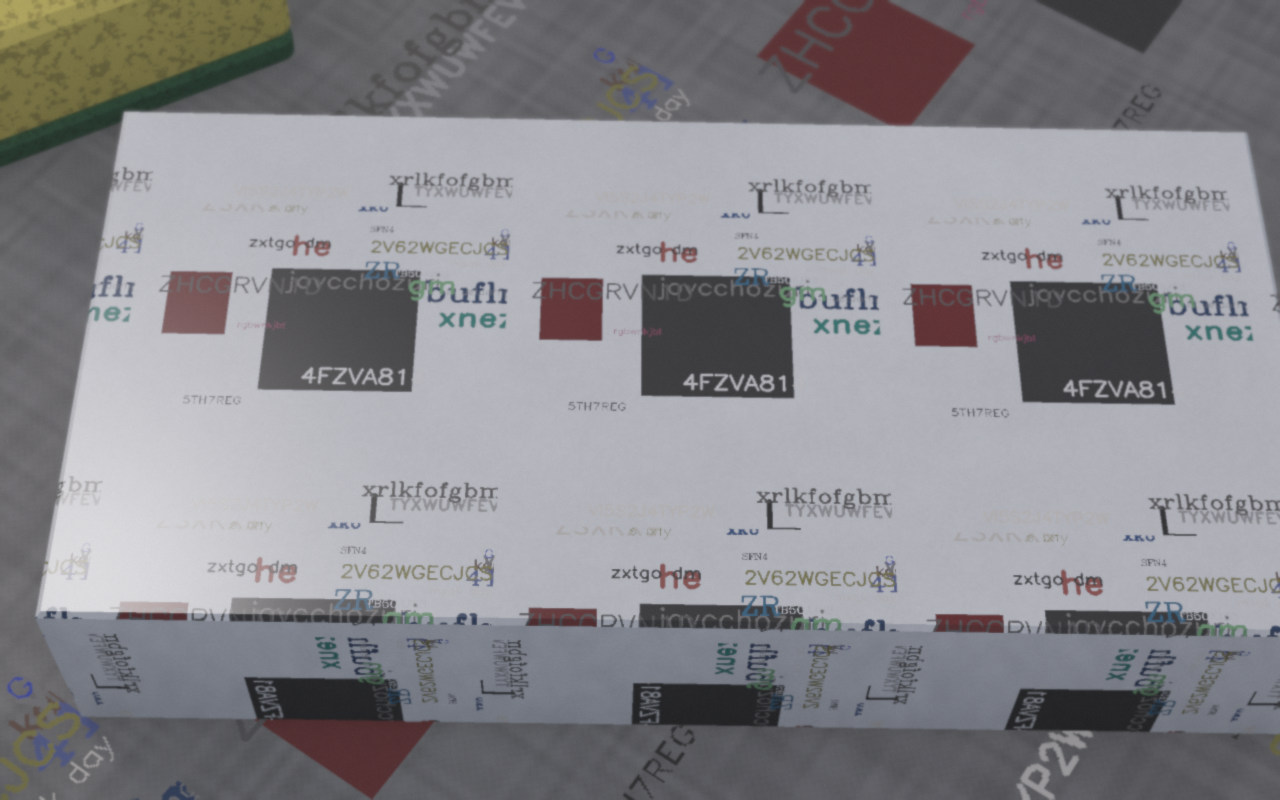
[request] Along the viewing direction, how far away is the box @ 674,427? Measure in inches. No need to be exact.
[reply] 13 in
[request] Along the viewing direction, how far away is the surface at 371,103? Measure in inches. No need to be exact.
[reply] 16 in
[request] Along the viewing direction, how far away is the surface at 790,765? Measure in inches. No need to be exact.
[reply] 13 in
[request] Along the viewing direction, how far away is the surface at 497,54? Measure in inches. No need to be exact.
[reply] 16 in
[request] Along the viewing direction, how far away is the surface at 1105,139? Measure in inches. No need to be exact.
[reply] 14 in
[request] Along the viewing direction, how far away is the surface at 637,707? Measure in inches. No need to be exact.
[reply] 13 in
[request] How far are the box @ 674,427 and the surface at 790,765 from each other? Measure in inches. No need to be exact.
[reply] 2 in
